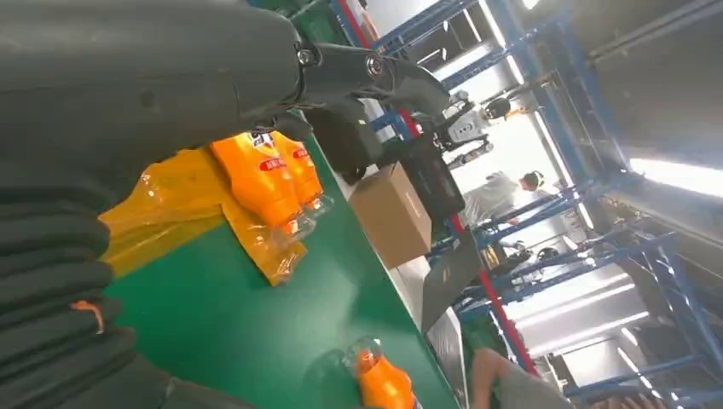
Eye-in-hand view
Looking at pixel <451, 144> and pixel <257, 171>, the camera sits closer to pixel <257, 171>.
Looking at pixel <121, 288> and pixel <389, 232>, the camera sits closer to pixel <121, 288>.
Looking at pixel <460, 123> and pixel <352, 136>, the camera sits closer to pixel <352, 136>.
Taking depth into account, pixel <460, 123> and pixel <257, 171> are 141 in apart.
The distance of pixel <352, 136> from pixel <451, 144> is about 121 in.
The straight-line distance between pixel <389, 232> and pixel <121, 288> is 28 in.
